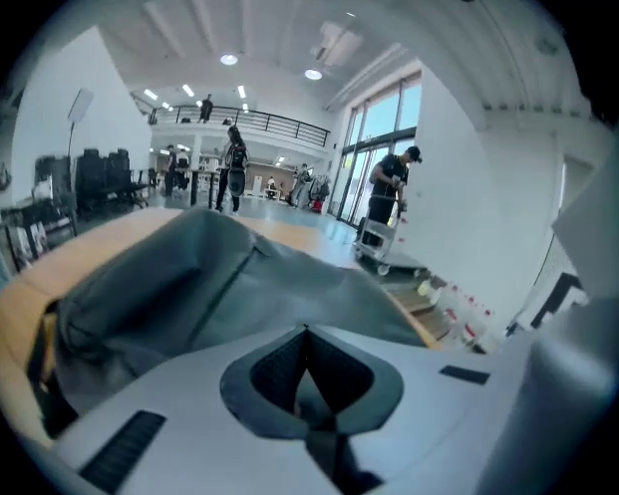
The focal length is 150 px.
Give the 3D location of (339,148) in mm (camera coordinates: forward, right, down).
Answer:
(4945, 1115, -3639)

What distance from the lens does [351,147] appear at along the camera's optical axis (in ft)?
14.944

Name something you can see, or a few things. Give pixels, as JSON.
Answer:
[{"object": "bag", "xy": [186, 284]}]

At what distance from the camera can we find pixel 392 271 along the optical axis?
1.947 metres

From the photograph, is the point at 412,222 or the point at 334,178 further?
the point at 334,178

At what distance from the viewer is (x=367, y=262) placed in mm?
2054

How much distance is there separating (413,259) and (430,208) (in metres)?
0.875

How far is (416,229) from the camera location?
7.435 ft

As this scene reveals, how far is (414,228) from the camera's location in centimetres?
229.8

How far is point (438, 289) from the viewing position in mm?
1552

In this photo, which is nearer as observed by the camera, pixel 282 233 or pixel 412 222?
pixel 282 233

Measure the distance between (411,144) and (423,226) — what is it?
2.013 metres

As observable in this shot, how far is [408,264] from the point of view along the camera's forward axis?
72.15 inches

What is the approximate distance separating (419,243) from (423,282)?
30.72 inches

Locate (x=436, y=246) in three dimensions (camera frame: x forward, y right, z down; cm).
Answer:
(192.4, 193.5, -2.4)

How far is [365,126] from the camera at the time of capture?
396.2cm

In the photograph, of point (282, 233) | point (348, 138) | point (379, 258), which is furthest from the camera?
point (348, 138)

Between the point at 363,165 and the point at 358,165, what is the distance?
0.275m
